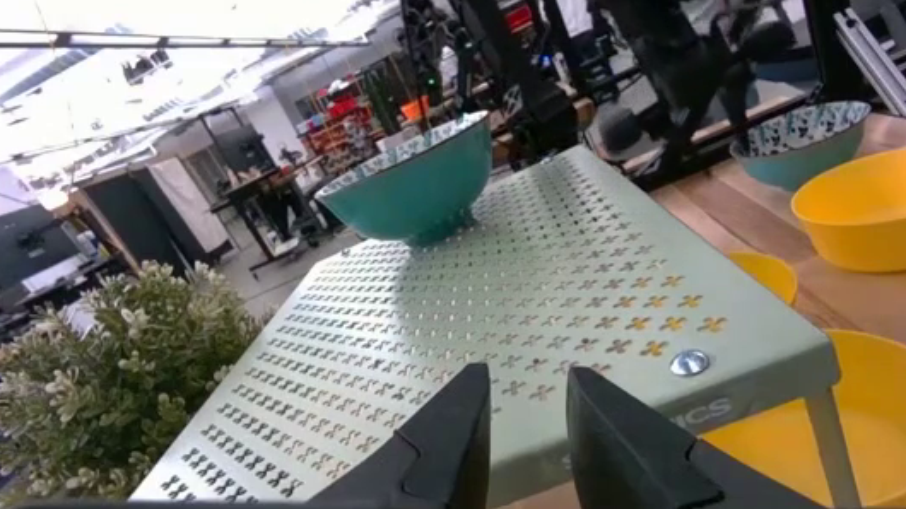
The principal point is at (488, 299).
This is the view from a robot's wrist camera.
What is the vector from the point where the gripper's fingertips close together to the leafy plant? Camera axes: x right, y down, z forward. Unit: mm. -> (-226, 30, 199)
